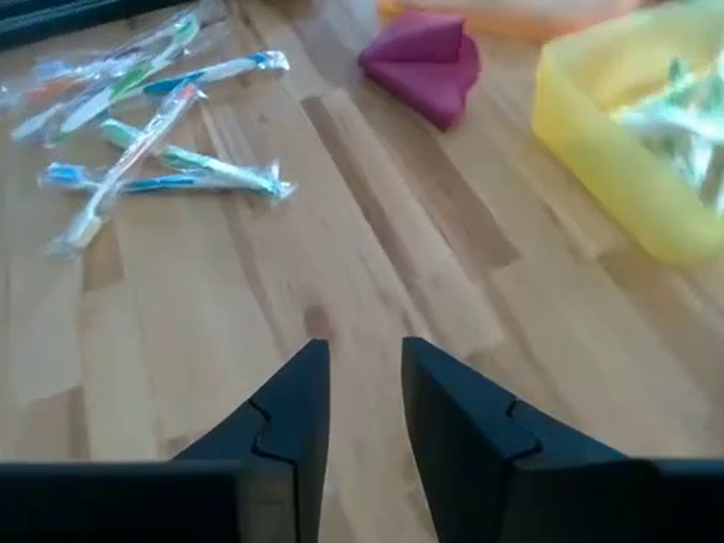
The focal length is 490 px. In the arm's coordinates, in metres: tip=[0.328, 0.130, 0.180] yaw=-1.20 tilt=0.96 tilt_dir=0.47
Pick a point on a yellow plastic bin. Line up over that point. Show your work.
Yellow plastic bin: pixel (604, 67)
Going straight down, the gripper lands at: (392, 495)
Offset right in the picture ≈ 0.196 m
Offset up in the picture ≈ 0.316 m
Picture right, in the arm's axes = (cos(yaw), sin(yaw)) = (cos(-1.20), sin(-1.20)) = (0.362, -0.932)
Picture up, in the arm's axes = (-sin(yaw), cos(yaw)) = (0.932, 0.362)
Move = offset right × picture right + offset up × picture up = 0.196 × (0.362, -0.932) + 0.316 × (0.932, 0.362) = (0.365, -0.068) m
Target = tip + move = (0.328, 0.130) + (0.365, -0.068) = (0.693, 0.062) m
Distance to move = √(0.365² + (-0.068)²) = 0.371 m
Lined up to begin with (within 0.02 m)? 0.371 ≥ 0.02, so no
